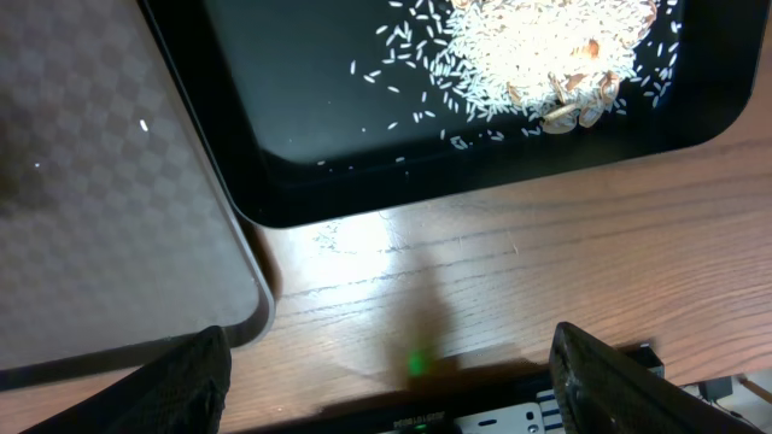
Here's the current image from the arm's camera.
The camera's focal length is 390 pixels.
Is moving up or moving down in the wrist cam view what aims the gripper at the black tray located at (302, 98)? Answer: up
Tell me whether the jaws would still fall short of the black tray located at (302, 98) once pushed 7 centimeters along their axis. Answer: yes
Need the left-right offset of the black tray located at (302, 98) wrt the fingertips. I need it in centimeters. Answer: left by 4.8 centimeters
